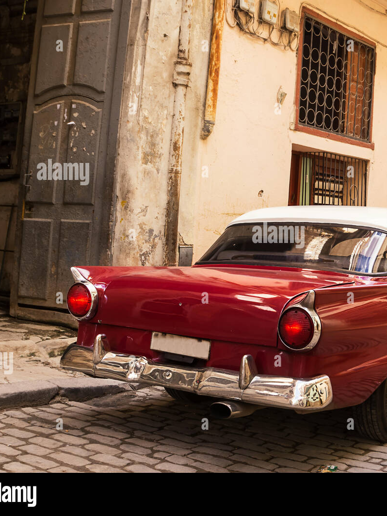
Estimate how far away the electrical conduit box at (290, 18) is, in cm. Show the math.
Edge pixels: (291, 10), (291, 32)
Real size ≈ 27.9 cm
Size in pixels = 32 - 10 = 22 px
Focal length ≈ 640 px
Depth = focal length · real size / size in pixels = 640 · 27.9 / 22 = 811.6 cm
